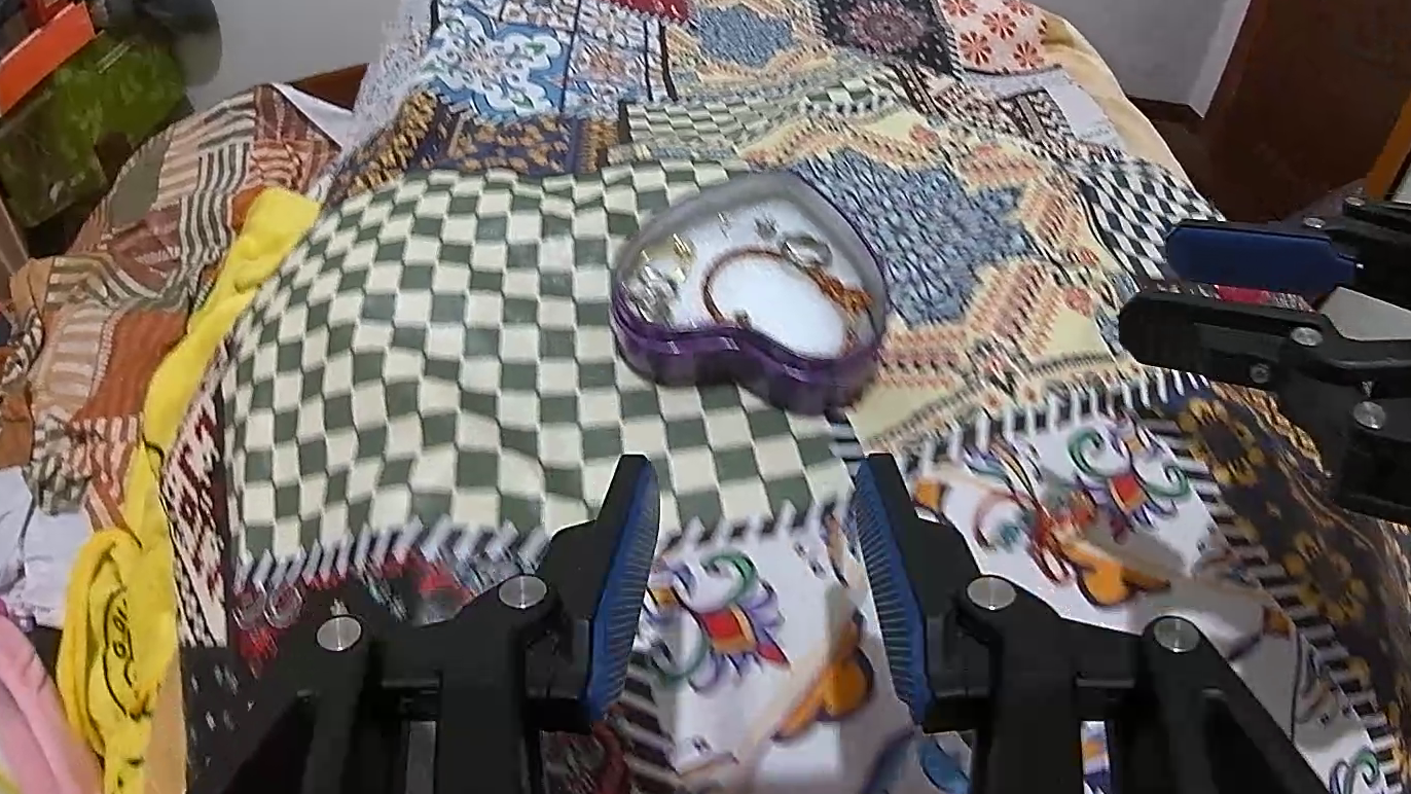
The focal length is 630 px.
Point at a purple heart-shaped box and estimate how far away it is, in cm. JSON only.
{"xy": [697, 354], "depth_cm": 22.4}
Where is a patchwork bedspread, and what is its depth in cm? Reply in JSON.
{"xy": [424, 400], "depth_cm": 19.5}
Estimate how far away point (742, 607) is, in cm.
16.8
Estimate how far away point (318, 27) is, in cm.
109.9
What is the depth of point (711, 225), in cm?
25.6
